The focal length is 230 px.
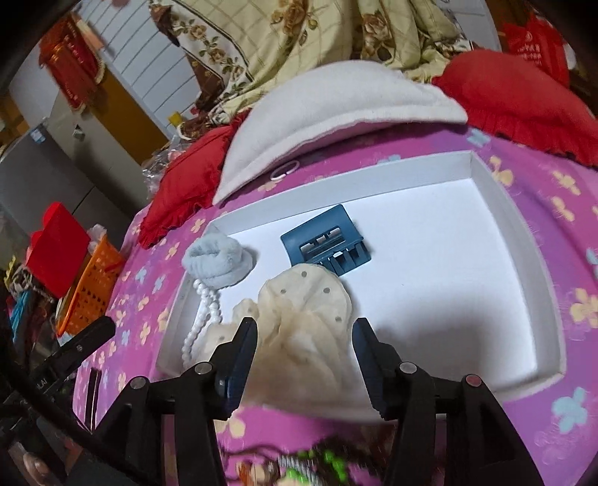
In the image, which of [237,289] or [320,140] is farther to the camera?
[320,140]

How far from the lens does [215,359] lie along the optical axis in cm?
8.3

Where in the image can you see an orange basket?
[89,288]

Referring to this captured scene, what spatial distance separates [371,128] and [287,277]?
251 millimetres

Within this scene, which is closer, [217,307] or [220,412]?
[220,412]

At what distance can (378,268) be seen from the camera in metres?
0.183

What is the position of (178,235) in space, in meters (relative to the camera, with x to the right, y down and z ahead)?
(-0.254, -0.063, 0.429)

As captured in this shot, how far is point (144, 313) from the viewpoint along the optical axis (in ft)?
1.098

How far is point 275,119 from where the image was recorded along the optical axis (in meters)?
0.302

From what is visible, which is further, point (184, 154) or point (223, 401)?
point (184, 154)

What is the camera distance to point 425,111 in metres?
0.219

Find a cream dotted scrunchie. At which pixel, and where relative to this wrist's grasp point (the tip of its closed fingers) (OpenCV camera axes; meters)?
(310,318), offset (0.005, -0.002, 0.018)

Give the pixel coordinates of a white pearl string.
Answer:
(203, 318)

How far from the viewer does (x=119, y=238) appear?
3.558 feet

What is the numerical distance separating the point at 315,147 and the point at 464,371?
338 millimetres

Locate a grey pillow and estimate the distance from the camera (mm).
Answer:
(336,111), 261 mm

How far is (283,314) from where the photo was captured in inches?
6.17

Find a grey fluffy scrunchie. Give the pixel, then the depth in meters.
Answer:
[219, 261], 0.229 meters

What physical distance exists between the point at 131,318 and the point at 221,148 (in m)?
0.382

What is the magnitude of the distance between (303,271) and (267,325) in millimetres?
47

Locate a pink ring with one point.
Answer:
[285,169]

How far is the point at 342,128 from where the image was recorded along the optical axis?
265 mm

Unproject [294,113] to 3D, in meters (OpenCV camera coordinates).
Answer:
(-0.010, -0.223, 0.285)
